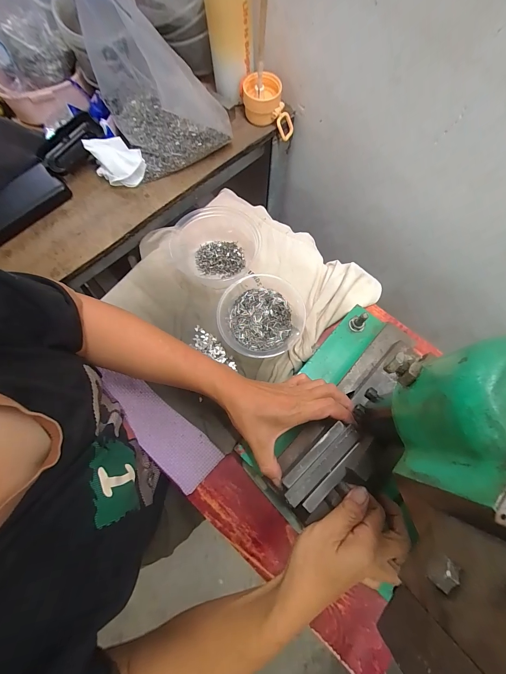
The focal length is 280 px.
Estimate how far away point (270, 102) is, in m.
0.48
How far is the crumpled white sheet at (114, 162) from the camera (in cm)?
46.1
